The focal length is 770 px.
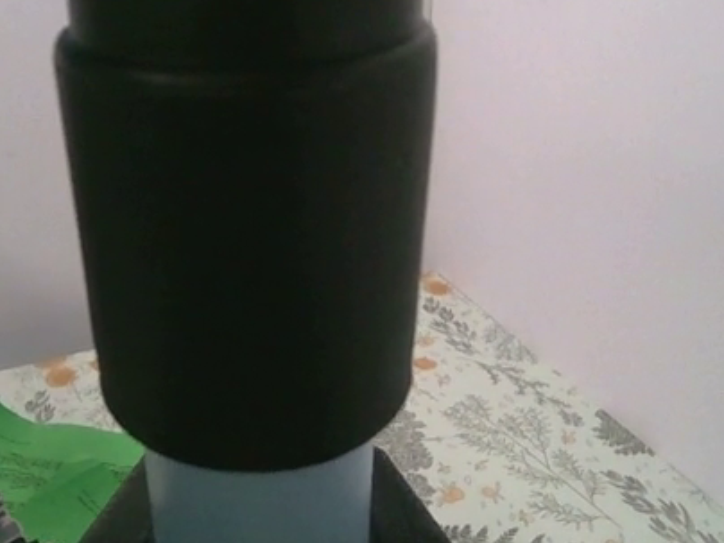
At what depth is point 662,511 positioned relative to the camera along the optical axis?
23.41 inches

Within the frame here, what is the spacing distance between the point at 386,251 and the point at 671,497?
609 millimetres

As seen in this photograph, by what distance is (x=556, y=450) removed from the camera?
646mm

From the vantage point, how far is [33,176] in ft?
2.239

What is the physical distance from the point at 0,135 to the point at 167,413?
678mm

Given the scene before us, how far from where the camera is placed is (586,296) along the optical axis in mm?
679

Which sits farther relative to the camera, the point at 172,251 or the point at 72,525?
the point at 72,525

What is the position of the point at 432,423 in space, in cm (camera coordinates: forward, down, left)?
(66.8, 12.7, -5.6)

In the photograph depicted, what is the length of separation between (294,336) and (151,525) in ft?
0.086

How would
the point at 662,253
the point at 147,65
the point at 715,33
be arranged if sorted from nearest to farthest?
the point at 147,65 → the point at 715,33 → the point at 662,253

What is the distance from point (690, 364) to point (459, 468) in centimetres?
18.5

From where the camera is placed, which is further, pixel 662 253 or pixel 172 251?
pixel 662 253

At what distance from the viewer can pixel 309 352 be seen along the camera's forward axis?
0.205ft

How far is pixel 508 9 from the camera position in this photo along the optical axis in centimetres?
67.9

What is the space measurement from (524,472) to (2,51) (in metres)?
0.553

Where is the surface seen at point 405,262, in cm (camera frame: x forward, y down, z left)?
(6.7, -0.1, -0.3)

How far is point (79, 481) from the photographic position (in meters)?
0.553

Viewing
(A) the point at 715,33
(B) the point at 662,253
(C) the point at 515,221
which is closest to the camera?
(A) the point at 715,33

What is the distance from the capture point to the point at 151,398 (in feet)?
0.212

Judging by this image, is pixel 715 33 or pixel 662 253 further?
pixel 662 253

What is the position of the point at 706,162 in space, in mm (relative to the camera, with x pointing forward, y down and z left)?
(541, -74, -226)

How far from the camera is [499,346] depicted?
0.772m

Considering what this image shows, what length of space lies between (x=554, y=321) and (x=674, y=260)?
0.517ft
